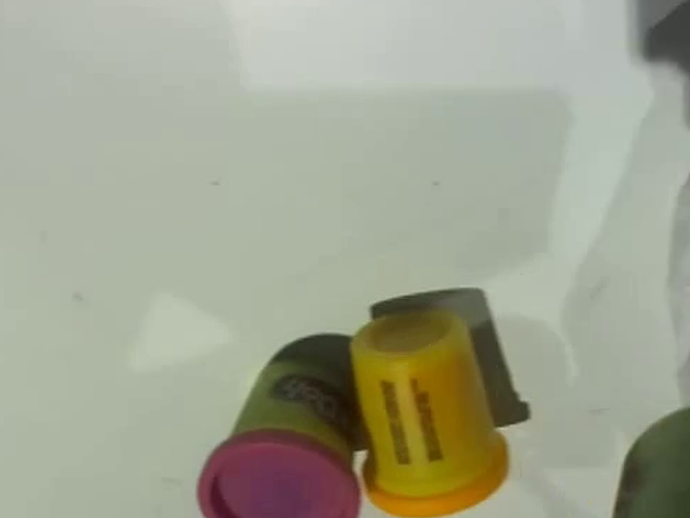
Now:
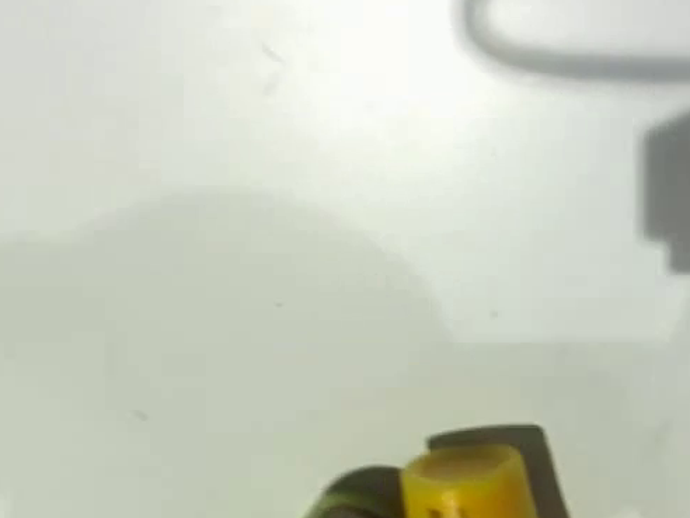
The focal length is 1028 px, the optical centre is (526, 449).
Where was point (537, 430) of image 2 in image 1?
[478, 292]
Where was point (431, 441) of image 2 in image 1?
[374, 308]
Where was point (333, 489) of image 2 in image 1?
[281, 357]
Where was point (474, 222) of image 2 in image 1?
[409, 91]
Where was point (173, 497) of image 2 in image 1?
[114, 373]
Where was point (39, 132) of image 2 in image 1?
out of view
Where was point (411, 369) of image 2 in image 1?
[350, 239]
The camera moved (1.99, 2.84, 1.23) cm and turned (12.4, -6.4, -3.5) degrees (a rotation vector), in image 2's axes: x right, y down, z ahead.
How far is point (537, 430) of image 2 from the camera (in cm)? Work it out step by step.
In image 1: (478, 292)
Lens distortion: small
Corrected for the turn = (478, 292) rotated by (-12.4, 6.4, 3.5) degrees = (596, 517)
Disparity in y = 517 − 430 = 87 px
Pixels from centre = 517 − 449 = 68 px
Depth = (focal length × move down − pixels from centre × move ahead) ÷ disparity = (1028 × 2.84 − 68 × 1.23) ÷ 87 = (2919.52 − 83.64) ÷ 87 = 2835.88 ÷ 87 = 32.6 cm
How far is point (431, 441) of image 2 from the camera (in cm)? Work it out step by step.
In image 1: (374, 308)
Lens distortion: small
Corrected for the turn = (374, 308) rotated by (-12.4, 6.4, 3.5) degrees = (493, 527)
Disparity in y = 527 − 441 = 86 px
Pixels from centre = 527 − 449 = 78 px
Depth = (focal length × move down − pixels from centre × move ahead) ÷ disparity = (1028 × 2.84 − 78 × 1.23) ÷ 86 = (2919.52 − 95.94) ÷ 86 = 2823.58 ÷ 86 = 32.8 cm
